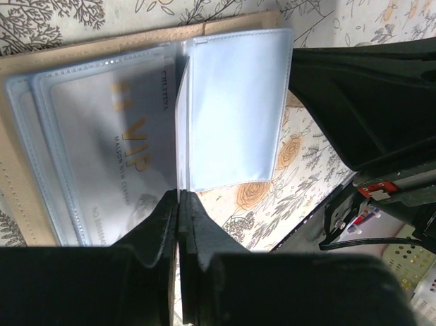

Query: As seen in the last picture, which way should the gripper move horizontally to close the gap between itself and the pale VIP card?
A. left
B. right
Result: A. left
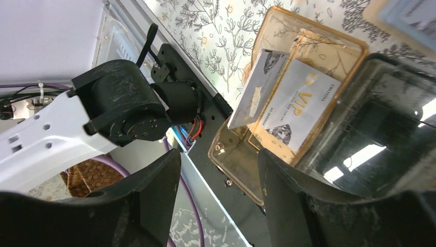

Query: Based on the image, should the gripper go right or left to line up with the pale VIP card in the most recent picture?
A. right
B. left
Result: A. right
